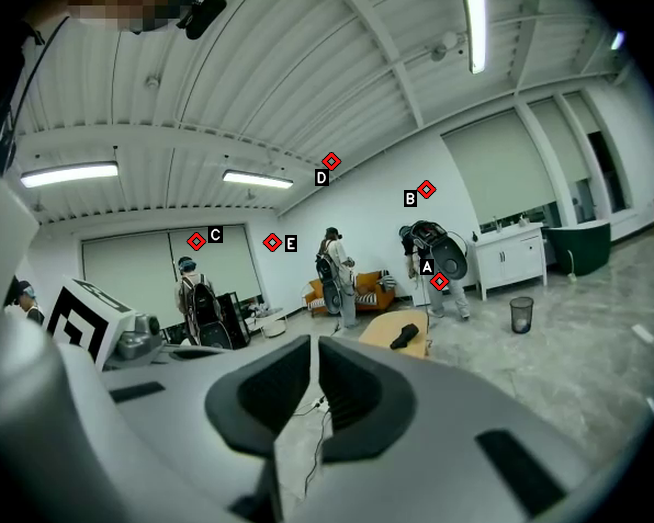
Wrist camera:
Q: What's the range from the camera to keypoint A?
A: ~232 cm
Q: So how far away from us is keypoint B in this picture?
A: ~222 cm
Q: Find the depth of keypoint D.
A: ~269 cm
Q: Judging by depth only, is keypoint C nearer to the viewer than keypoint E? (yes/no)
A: yes
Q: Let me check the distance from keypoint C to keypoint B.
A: ~408 cm
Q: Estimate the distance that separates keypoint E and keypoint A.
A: ~347 cm
